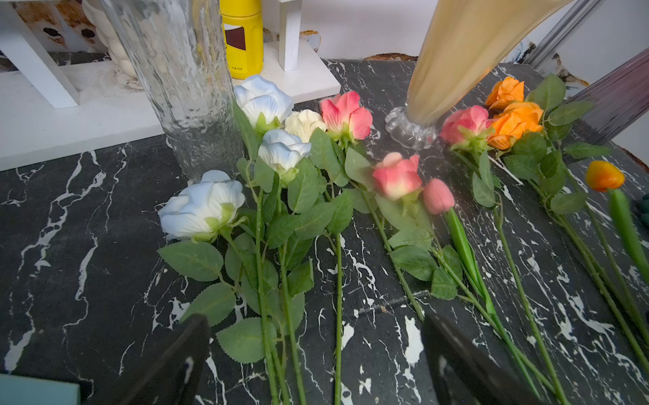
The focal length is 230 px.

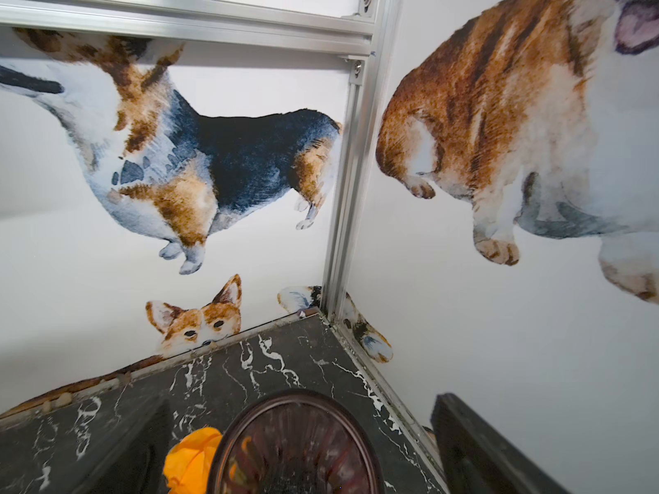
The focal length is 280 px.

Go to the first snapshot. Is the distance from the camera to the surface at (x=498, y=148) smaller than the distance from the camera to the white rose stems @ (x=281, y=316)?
no
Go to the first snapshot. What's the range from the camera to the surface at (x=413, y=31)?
50.9 centimetres
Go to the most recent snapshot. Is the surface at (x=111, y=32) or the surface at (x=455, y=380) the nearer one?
the surface at (x=111, y=32)
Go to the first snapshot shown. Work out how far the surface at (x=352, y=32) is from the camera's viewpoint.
48.2 centimetres
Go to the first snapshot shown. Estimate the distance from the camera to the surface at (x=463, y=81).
28.8 centimetres
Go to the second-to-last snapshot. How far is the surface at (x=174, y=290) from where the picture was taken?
22.9 centimetres
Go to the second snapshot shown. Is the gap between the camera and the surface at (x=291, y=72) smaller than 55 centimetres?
yes
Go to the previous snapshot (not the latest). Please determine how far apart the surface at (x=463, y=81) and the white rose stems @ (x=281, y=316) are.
34.1 centimetres
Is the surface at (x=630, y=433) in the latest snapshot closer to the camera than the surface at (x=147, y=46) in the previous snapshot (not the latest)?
no
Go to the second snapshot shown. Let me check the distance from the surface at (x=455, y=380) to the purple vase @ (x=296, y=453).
26.3 centimetres
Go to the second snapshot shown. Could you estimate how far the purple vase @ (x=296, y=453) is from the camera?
19.2 centimetres
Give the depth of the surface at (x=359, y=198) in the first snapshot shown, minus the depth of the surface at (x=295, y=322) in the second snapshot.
-20.1 centimetres
